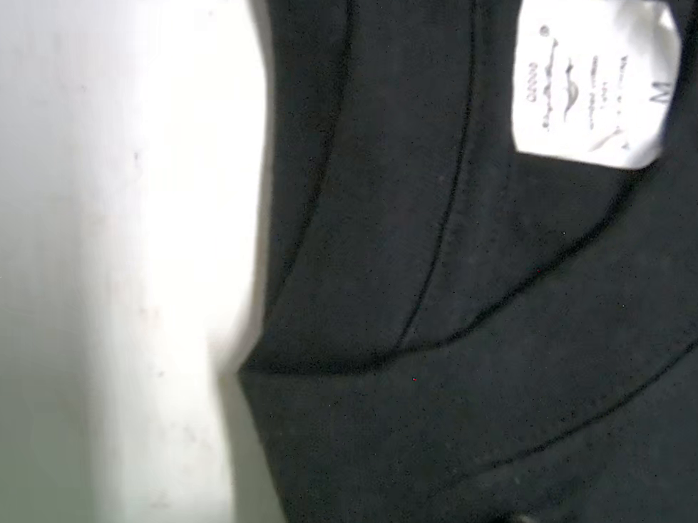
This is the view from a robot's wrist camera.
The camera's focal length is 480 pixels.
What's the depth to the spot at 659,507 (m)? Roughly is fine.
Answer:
It's roughly 0.08 m from the lens.
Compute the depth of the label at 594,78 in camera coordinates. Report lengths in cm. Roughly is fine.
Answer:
It's 8 cm away.
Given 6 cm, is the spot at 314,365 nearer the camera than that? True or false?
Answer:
False
